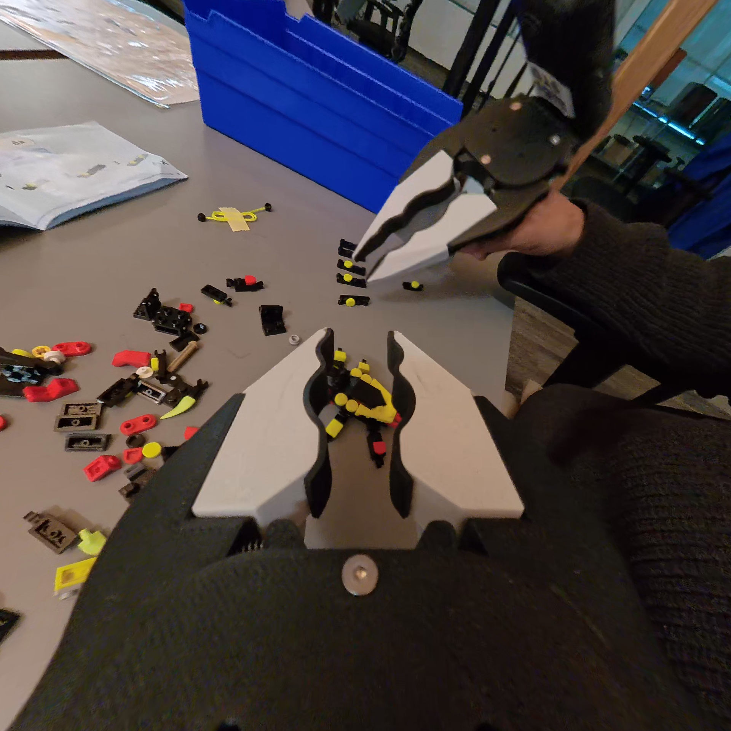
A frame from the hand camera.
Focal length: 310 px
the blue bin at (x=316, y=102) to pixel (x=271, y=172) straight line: 9cm
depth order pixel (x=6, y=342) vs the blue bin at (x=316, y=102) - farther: the blue bin at (x=316, y=102)
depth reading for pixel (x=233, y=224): 28cm
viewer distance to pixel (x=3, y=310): 17cm
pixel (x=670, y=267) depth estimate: 27cm
